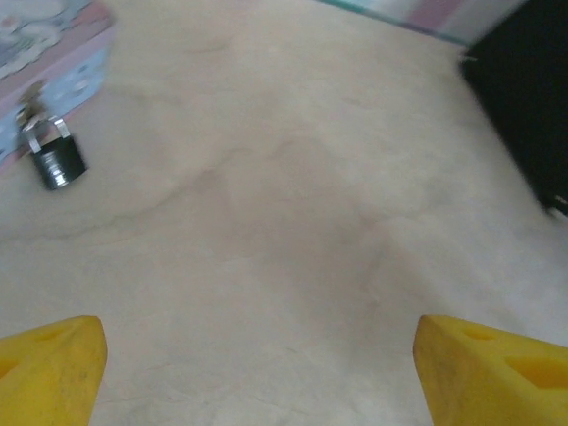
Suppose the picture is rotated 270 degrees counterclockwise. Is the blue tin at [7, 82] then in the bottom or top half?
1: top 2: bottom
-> 1
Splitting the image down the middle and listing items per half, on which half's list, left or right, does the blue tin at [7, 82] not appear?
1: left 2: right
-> 2
